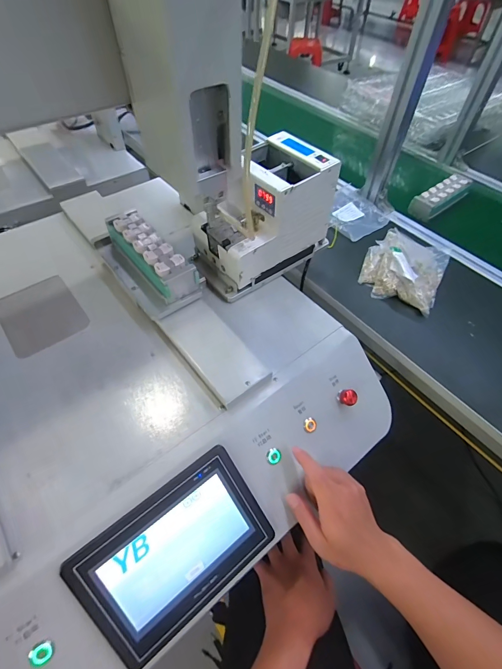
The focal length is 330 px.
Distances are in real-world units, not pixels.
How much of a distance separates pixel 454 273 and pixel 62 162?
101.6cm

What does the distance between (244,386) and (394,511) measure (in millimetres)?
1154

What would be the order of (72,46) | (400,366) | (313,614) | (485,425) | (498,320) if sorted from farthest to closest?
1. (498,320)
2. (400,366)
3. (485,425)
4. (313,614)
5. (72,46)

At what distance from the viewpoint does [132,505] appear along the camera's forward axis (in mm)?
373

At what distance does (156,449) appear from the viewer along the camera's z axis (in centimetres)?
40.4

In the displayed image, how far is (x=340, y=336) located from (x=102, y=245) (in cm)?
42.8

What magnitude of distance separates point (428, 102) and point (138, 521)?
1.467m

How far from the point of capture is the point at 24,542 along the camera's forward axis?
343 millimetres

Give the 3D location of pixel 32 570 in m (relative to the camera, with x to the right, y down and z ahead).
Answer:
(-0.219, 0.236, 0.334)

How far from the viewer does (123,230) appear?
529 millimetres

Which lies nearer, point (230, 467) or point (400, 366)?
point (230, 467)

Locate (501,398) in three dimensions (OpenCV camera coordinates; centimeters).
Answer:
(59.6, 15.2, 79.4)

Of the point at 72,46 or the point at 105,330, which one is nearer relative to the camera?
the point at 72,46

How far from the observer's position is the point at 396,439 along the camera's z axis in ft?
4.130

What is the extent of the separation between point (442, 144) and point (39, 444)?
1.327 m

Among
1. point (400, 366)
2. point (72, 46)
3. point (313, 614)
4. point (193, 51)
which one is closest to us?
point (193, 51)

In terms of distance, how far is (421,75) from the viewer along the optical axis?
65.8 cm

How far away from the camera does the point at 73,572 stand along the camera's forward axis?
0.339 metres

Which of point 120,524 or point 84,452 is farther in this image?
point 84,452

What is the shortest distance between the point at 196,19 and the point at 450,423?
0.666 meters

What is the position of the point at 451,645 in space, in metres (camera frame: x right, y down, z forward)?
(0.222, 0.344, 0.368)

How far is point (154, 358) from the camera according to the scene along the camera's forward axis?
1.597 feet

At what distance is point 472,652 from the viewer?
1.181 feet
